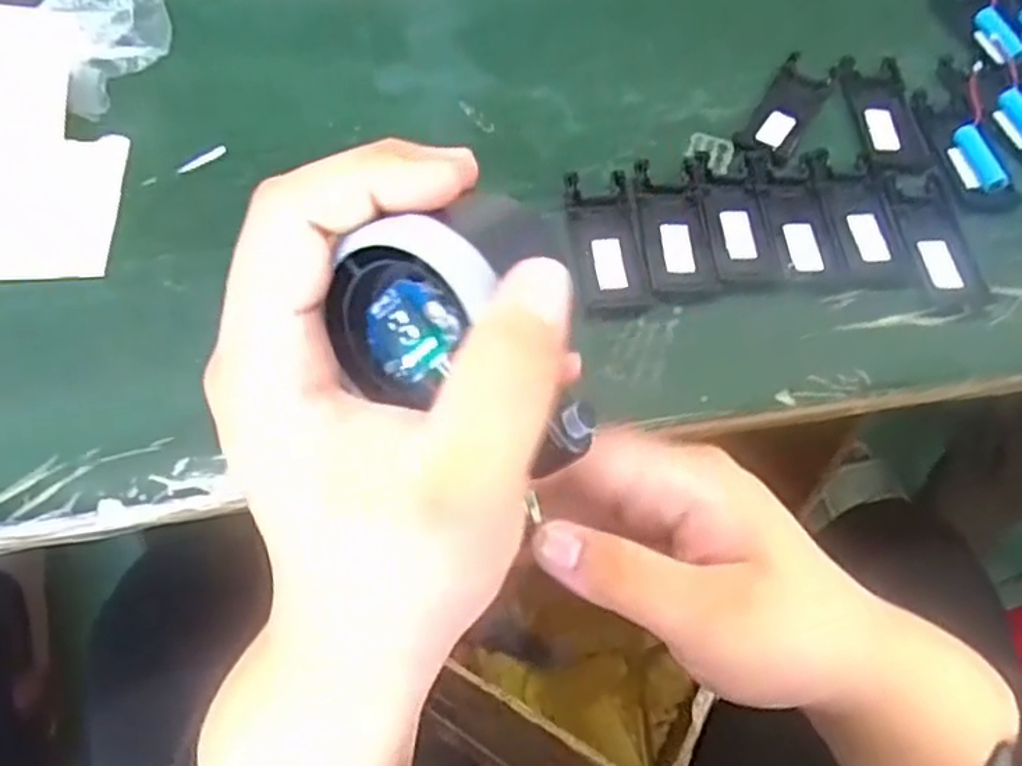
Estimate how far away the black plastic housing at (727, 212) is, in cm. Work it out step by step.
Endpoints: (705, 155), (747, 286)
Physical span ≈ 8.4 cm
Span in the image = √((747 - 705)² + (286 - 155)²) = 138 px
Focal length ≈ 840 px
Distance = focal length × physical span / span in the image = 840 × 8.4 / 138 = 51.1 cm
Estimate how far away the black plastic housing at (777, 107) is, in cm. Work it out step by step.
Endpoints: (798, 53), (736, 147)
Physical span ≈ 7.5 cm
Span in the image = √((798 - 736)² + (147 - 53)²) = 113 px
Distance = focal length × physical span / span in the image = 840 × 7.5 / 113 = 55.8 cm
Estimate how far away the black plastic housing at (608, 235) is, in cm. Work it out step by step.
Endpoints: (575, 172), (606, 316)
Physical span ≈ 8.7 cm
Span in the image = √((606 - 575)² + (316 - 172)²) = 147 px
Distance = focal length × physical span / span in the image = 840 × 8.7 / 147 = 49.7 cm
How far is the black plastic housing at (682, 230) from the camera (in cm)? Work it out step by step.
Endpoints: (645, 161), (677, 300)
Physical span ≈ 8.6 cm
Span in the image = √((677 - 645)² + (300 - 161)²) = 143 px
Distance = focal length × physical span / span in the image = 840 × 8.6 / 143 = 50.5 cm
